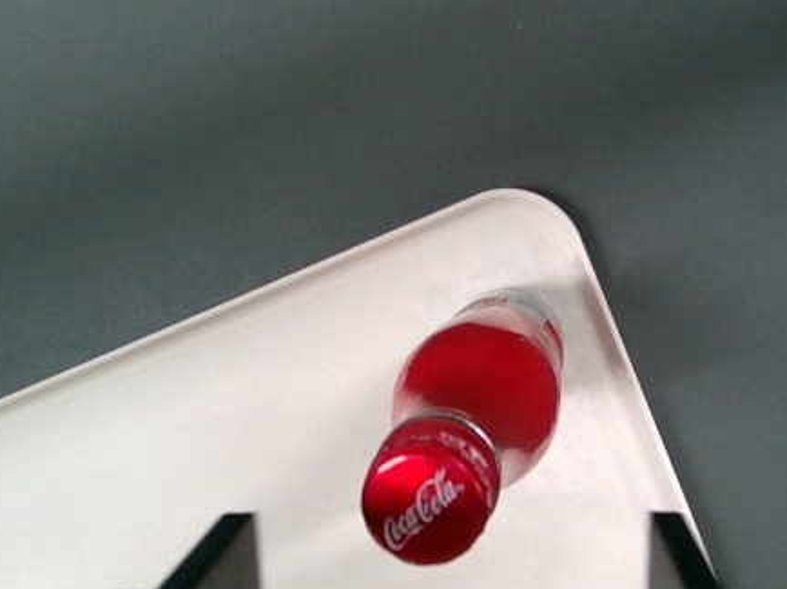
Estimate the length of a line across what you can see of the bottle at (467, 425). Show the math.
True span ≈ 4.7 cm
Edges: (393, 402), (543, 450)
Apparent span = sqrt((543 - 393)^2 + (450 - 402)^2) = 157 px
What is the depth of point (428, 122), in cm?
31.0
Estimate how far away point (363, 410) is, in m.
0.324
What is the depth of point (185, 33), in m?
0.315
